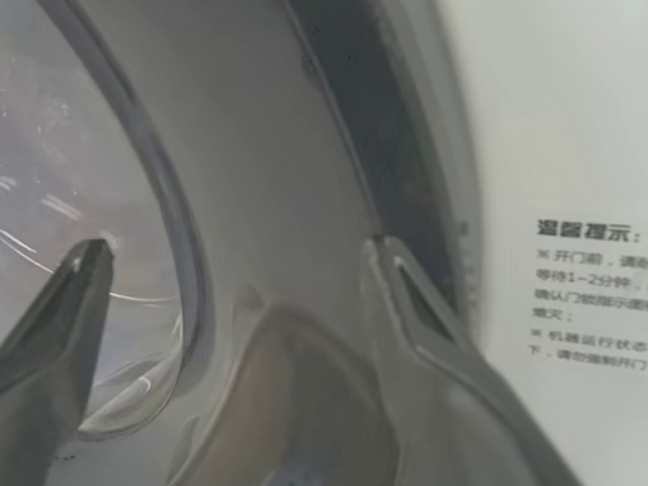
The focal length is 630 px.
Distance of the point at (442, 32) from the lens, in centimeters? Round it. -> About 15 centimeters.
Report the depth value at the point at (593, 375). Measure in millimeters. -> 193 millimeters from the camera.
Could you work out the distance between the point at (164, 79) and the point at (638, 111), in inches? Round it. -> It's about 4 inches.
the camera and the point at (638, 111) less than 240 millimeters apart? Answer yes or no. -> Yes
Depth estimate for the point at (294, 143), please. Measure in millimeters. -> Its depth is about 130 millimeters.
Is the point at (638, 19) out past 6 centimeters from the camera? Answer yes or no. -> Yes
